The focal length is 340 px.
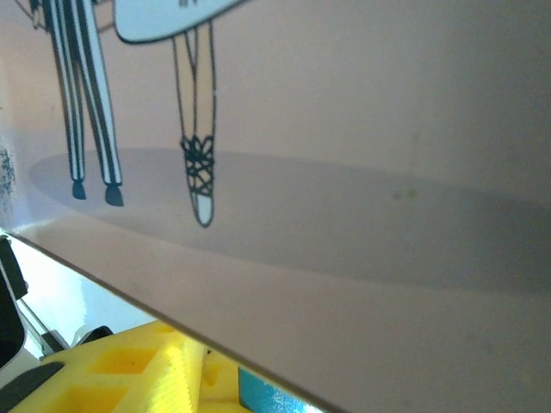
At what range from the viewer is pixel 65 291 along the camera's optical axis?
0.371 m

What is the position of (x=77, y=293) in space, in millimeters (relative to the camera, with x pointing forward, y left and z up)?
(345, 202, -90)

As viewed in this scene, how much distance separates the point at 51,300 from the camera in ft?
1.371

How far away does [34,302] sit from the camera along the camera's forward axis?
47.5cm

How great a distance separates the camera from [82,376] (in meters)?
0.060

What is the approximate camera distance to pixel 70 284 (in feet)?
1.164

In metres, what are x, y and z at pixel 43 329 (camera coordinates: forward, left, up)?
(0.461, 0.317, -0.169)

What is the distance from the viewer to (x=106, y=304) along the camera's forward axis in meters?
0.303

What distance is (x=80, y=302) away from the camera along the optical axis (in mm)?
346

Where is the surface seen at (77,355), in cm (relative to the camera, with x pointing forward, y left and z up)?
(6.6, 3.9, -3.0)

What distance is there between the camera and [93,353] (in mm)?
68

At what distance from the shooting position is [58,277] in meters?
0.379
